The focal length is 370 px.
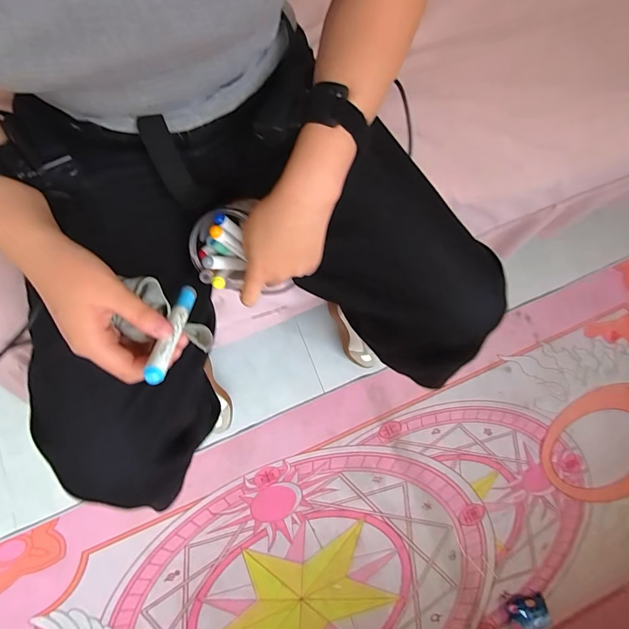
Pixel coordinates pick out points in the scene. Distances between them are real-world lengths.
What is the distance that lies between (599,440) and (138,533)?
3.713 feet

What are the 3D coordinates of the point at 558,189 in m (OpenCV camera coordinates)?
(0.382, -0.197, 0.607)

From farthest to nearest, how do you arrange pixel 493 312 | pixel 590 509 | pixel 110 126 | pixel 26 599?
pixel 590 509, pixel 26 599, pixel 493 312, pixel 110 126

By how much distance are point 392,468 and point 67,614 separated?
0.812 metres

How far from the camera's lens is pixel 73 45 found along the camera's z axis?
187 mm

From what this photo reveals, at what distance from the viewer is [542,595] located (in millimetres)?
879

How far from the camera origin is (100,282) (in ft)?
0.893

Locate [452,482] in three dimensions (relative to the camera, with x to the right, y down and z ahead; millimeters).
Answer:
(330, 406, 928)

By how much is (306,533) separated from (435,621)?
33.7cm

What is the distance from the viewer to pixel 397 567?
34.67 inches

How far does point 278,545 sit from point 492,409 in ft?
2.028

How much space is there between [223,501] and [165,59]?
2.975 ft

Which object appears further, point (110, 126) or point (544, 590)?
point (544, 590)

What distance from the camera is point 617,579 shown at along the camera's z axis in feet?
2.875

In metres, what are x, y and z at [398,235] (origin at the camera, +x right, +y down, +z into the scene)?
(0.091, -0.087, 0.414)

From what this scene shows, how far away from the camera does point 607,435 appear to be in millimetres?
964

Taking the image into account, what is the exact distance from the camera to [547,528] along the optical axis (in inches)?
36.37

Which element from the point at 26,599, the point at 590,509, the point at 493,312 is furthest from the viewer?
the point at 590,509

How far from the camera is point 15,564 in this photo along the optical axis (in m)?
0.822

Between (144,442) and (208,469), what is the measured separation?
575 millimetres

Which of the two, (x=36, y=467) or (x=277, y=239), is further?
(x=36, y=467)

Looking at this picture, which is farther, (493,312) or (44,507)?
(44,507)

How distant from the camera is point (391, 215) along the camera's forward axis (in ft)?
1.366
